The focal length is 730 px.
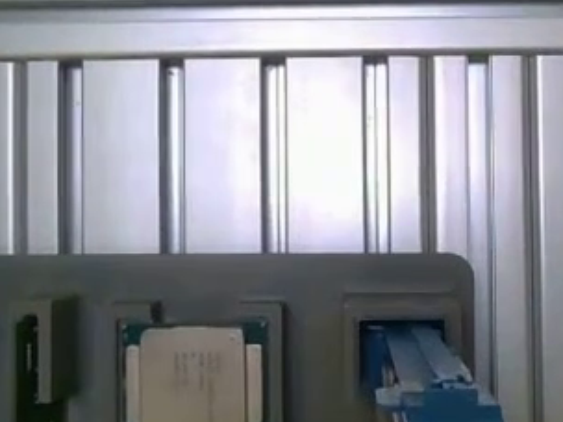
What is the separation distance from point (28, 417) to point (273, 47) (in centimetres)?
15.8

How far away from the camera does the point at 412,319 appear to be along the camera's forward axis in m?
0.242

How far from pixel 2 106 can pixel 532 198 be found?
0.207 metres

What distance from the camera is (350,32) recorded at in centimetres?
28.0

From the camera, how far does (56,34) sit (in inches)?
11.56

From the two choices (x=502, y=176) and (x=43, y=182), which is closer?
(x=502, y=176)

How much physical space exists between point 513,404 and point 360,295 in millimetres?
73

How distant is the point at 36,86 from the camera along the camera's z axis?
0.966 feet

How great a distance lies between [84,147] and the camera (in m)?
0.292

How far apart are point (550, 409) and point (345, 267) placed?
9.6 cm

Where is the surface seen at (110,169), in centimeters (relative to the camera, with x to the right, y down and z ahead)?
(-6.5, -1.6, 29.1)

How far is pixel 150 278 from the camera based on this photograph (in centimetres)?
28.1

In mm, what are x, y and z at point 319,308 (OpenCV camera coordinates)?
(15, 36, 273)

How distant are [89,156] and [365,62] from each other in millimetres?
112

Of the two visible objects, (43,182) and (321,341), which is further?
(43,182)

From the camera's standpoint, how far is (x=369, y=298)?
264 millimetres

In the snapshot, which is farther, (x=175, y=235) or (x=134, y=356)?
(x=175, y=235)

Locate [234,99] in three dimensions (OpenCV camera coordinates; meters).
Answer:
(-0.017, -0.043, 0.285)

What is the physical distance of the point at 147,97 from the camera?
289 millimetres

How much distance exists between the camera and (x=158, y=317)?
277mm

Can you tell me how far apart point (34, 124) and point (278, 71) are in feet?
0.315
